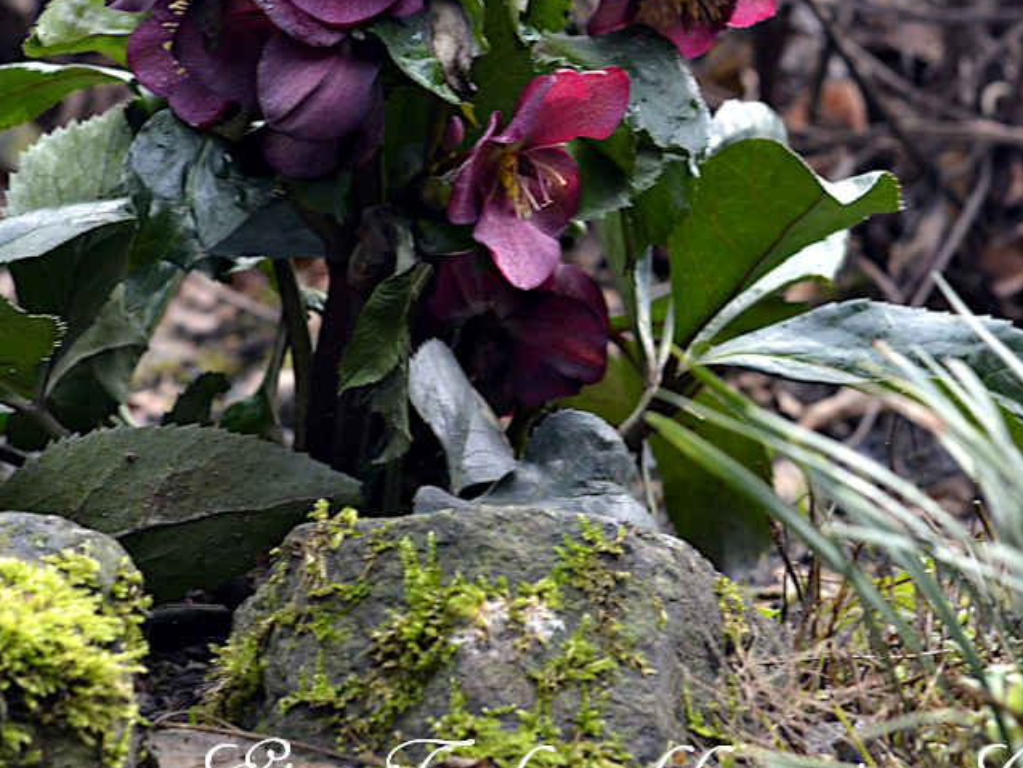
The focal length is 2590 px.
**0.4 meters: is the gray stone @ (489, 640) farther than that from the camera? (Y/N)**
Y

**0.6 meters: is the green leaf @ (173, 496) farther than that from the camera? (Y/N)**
Y

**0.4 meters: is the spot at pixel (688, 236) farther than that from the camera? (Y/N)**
Y

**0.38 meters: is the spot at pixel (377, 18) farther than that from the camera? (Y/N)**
Y

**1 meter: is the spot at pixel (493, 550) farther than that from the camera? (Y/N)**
N

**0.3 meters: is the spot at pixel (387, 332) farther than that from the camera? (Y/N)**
Y

